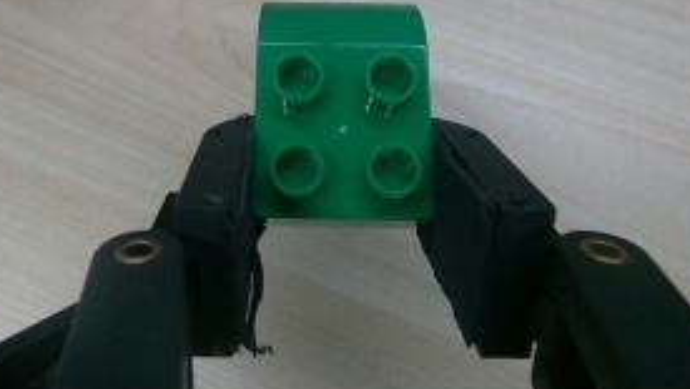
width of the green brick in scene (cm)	3.1
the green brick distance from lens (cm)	9.7
